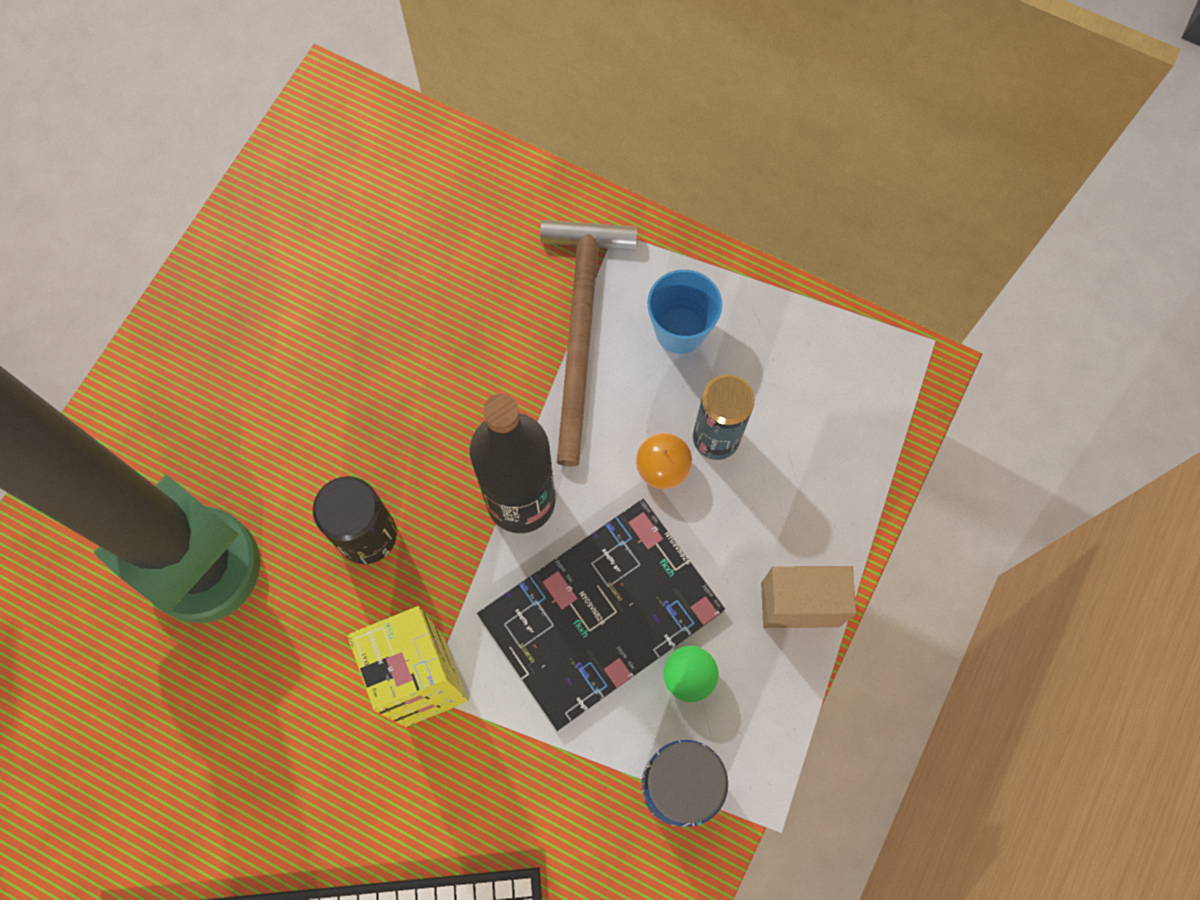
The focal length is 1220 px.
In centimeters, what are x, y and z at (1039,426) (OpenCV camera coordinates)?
(76.7, -4.1, 213.6)

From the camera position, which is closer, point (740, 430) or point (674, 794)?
point (674, 794)

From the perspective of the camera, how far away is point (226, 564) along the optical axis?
50.15 inches

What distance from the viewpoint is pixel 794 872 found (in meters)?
1.919

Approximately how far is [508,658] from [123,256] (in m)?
1.351

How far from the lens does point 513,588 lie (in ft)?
4.236

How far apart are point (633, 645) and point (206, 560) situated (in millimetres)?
436

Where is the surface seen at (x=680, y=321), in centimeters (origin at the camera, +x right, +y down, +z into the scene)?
(9.2, -14.6, 139.3)

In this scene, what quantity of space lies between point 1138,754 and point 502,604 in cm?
63.1

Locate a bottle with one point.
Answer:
[513, 466]

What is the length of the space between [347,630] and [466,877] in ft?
0.922

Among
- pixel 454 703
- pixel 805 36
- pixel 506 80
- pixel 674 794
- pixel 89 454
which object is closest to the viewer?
pixel 89 454

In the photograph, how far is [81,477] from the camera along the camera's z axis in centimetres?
94.0

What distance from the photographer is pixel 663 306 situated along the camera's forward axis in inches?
54.31

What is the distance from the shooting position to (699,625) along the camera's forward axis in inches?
50.42

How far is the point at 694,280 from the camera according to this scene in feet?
4.409

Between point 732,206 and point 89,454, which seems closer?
point 89,454

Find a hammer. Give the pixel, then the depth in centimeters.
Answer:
[581,318], 137.0 centimeters

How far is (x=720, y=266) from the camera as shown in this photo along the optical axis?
141.9cm
